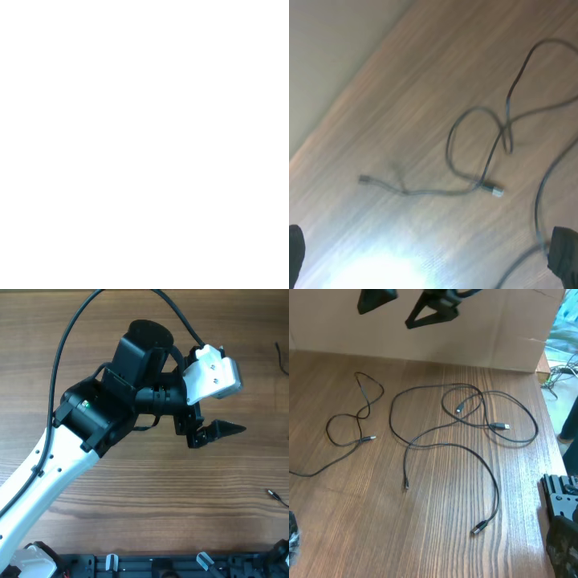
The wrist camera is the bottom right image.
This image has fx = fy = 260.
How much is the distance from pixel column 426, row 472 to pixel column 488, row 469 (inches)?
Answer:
It's about 5.3 in.
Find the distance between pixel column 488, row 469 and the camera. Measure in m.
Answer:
Around 0.557 m.
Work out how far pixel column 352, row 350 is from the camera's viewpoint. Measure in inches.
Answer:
Close to 32.3 in.
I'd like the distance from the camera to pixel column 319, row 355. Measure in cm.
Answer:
Somewhere near 81.5 cm.
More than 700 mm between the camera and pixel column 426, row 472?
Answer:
No
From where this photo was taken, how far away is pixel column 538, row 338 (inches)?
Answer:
Around 28.8 in.
